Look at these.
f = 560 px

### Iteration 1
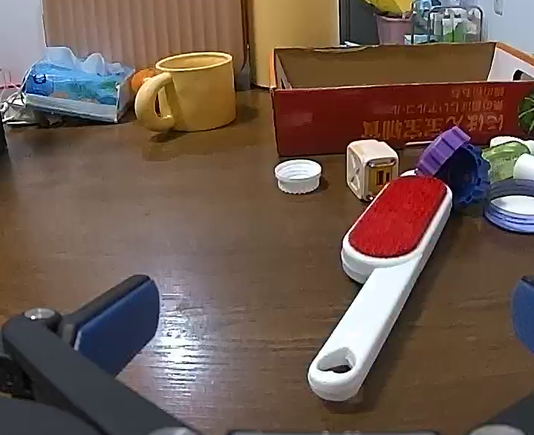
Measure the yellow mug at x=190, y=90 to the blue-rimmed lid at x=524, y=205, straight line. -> 39.3 cm
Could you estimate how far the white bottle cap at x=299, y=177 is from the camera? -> 48.3 cm
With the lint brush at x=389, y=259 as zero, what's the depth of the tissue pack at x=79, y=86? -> 34.1 cm
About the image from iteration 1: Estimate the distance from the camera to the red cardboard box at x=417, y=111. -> 53.9 cm

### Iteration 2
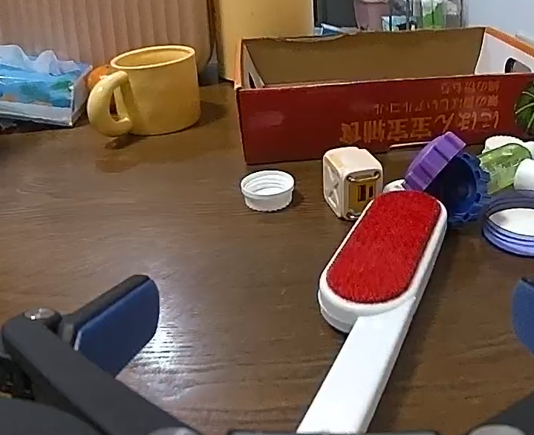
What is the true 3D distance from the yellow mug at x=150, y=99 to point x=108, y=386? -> 52.3 cm
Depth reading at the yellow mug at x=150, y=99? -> 56.9 cm
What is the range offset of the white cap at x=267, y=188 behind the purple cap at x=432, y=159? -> 6.7 cm
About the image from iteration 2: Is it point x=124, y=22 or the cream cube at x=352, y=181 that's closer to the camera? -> The cream cube at x=352, y=181

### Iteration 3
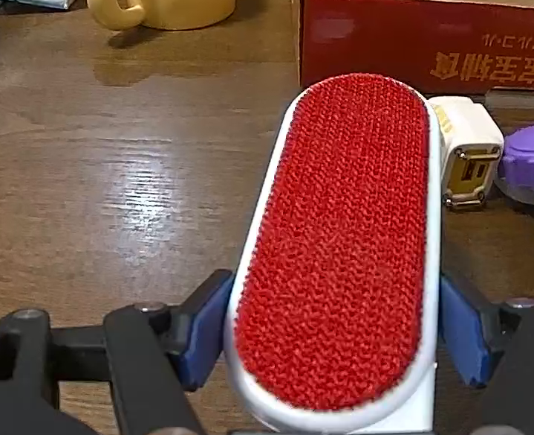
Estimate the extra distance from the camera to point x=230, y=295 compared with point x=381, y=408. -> 2.2 cm
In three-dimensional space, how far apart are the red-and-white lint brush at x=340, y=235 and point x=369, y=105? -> 5.5 cm
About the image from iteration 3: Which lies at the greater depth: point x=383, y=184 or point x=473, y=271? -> Point x=473, y=271
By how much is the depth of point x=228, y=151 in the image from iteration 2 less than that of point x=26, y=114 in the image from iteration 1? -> 17.7 cm
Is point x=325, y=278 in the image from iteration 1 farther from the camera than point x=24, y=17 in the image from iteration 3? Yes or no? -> No
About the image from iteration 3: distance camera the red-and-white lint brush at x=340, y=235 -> 14.5 cm
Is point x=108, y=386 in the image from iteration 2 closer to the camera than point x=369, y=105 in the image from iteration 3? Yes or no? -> Yes
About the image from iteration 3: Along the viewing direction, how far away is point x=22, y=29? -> 44.4 cm
